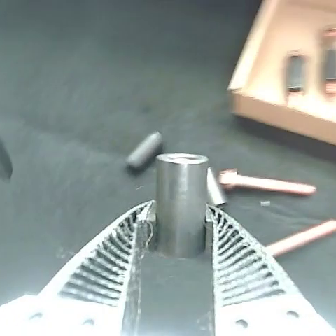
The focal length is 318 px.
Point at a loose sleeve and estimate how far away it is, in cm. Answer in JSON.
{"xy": [144, 150], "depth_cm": 30.7}
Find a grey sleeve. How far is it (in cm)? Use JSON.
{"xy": [181, 187], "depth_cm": 11.5}
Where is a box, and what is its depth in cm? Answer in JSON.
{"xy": [312, 123], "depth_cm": 27.8}
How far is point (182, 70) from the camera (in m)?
0.357
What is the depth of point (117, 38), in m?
0.394
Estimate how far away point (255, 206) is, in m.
0.283
